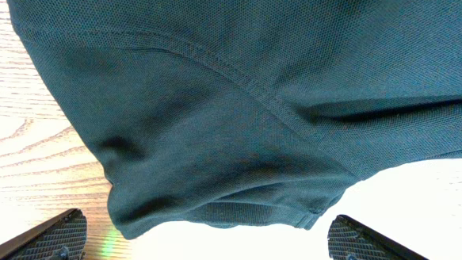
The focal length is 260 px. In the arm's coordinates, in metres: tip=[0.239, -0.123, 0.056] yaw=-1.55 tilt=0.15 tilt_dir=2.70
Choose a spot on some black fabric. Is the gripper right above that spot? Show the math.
Black fabric: at (244, 97)
Going straight down, the gripper lands at: (216, 127)
Error right in the picture ≈ 0.014 m
Error up in the picture ≈ 0.021 m
Picture right, in the arm's axes = (cos(yaw), sin(yaw)) = (cos(-1.55), sin(-1.55)) = (0.021, -1.000)
Picture up, in the arm's axes = (-sin(yaw), cos(yaw)) = (1.000, 0.021)
Move = error right × picture right + error up × picture up = 0.014 × (0.021, -1.000) + 0.021 × (1.000, 0.021) = (0.021, -0.014) m
Goal = tip + move = (0.239, -0.123) + (0.021, -0.014) = (0.260, -0.137) m
Distance to move = √(0.021² + (-0.014)²) = 0.025 m
Lined up (within 0.02 m)? 0.025 ≥ 0.02, so no
